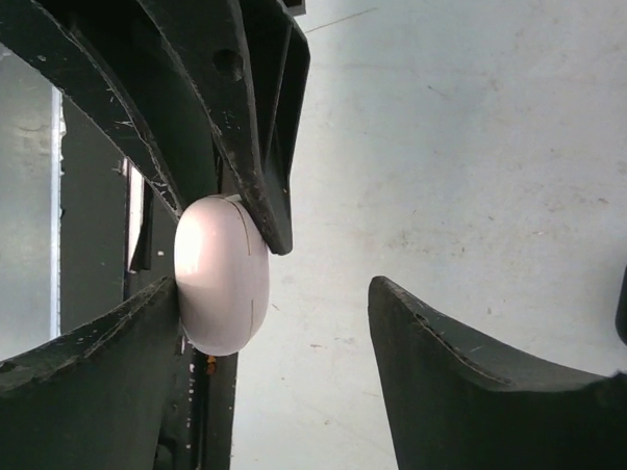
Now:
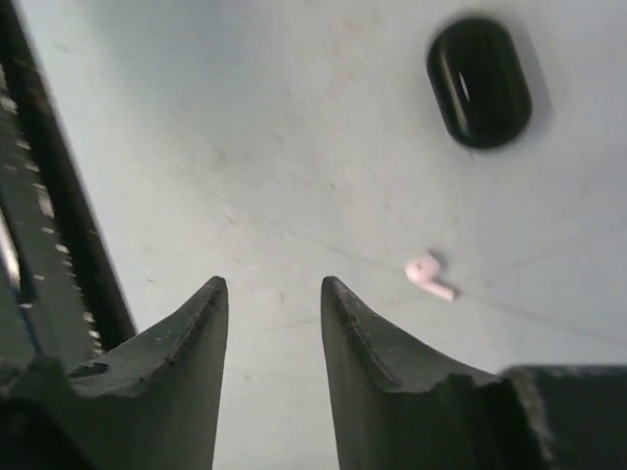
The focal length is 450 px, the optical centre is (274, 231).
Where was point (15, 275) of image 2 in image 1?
[136, 238]
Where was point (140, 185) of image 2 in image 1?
[309, 223]
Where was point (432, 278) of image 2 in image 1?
hidden
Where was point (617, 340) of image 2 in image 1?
out of view
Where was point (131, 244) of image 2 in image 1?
[273, 268]
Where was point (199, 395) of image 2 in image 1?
on the gripper
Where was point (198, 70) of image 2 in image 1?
[420, 155]
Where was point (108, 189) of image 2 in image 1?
hidden
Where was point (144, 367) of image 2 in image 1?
on the gripper
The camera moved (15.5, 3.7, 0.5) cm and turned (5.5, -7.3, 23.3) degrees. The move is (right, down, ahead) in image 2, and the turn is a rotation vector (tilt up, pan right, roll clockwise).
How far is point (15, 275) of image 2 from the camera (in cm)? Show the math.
Same point in image 1: (136, 238)
Lens distortion: small
Corrected for the turn = (136, 238) rotated by (-5.5, 7.3, -23.3) degrees = (216, 321)
Parallax in x = 216 - 15 = 201 px
Pixels from centre = 216 - 274 = -58 px
Depth = (focal length × move right - pixels from centre × move ahead) / parallax = (450 × 15.5 - (-58) × 0.5) / 201 = (6975 - (-29)) / 201 = 7004 / 201 = 34.8 cm
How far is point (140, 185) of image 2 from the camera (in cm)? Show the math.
Same point in image 1: (309, 223)
Lens distortion: small
Corrected for the turn = (309, 223) rotated by (-5.5, 7.3, -23.3) degrees = (369, 240)
Parallax in x = 369 - 140 = 229 px
Pixels from centre = 369 - 274 = 95 px
Depth = (focal length × move right - pixels from centre × move ahead) / parallax = (450 × 15.5 - 95 × 0.5) / 229 = (6975 - 47.5) / 229 = 6927.5 / 229 = 30.3 cm
